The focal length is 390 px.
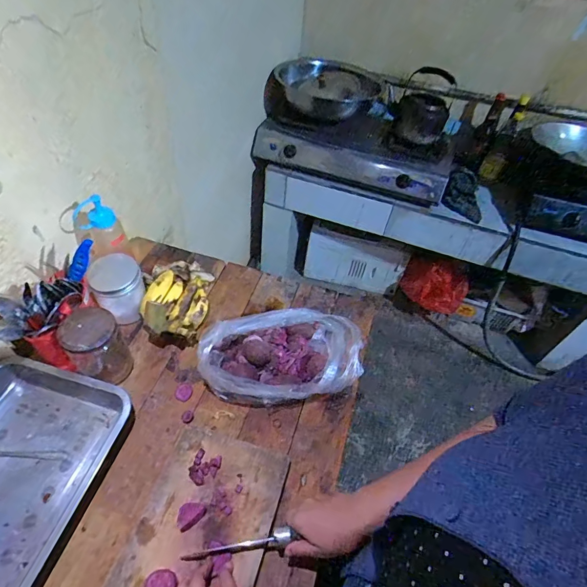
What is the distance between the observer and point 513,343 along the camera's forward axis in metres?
1.745

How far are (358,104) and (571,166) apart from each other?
791 mm

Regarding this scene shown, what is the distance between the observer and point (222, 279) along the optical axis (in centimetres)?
83.9

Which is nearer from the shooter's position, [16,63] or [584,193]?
[16,63]

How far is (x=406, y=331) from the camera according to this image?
5.863 feet

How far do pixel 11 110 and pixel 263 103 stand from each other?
1.016 metres

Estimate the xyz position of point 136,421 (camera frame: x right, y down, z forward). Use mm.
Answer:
(-255, 208, 633)

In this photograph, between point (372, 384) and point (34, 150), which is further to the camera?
point (372, 384)

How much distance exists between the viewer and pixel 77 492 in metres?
0.564

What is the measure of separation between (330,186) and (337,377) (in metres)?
0.933

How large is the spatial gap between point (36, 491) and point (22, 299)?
0.953 feet

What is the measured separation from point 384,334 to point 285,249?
0.589 meters

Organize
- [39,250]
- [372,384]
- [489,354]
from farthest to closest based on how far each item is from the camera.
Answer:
[489,354] → [372,384] → [39,250]

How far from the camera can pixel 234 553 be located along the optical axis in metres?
0.517

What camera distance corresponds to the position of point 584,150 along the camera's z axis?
57.08 inches

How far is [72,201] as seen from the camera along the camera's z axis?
0.705 meters

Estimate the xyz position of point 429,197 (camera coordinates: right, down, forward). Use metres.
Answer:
(0.474, -0.334, 1.360)

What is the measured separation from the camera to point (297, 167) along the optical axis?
1.418m

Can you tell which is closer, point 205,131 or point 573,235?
point 573,235

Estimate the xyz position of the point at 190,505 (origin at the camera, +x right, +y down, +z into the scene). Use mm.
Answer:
(-146, 301, 553)

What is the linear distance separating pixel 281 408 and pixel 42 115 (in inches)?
23.80

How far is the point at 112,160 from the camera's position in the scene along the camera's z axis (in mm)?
773

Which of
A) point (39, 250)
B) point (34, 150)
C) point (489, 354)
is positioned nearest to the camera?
point (34, 150)
